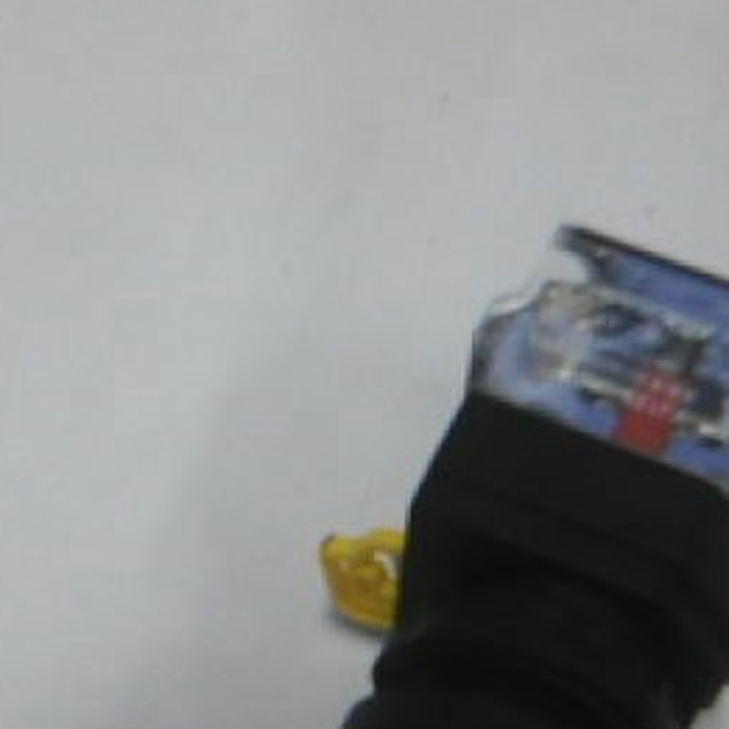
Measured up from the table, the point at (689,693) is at 0.9 inches.
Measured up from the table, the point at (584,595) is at 1.2 inches.
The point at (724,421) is 1.2 inches above the table.
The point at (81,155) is 0.0 inches above the table.
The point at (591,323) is 1.2 inches above the table.
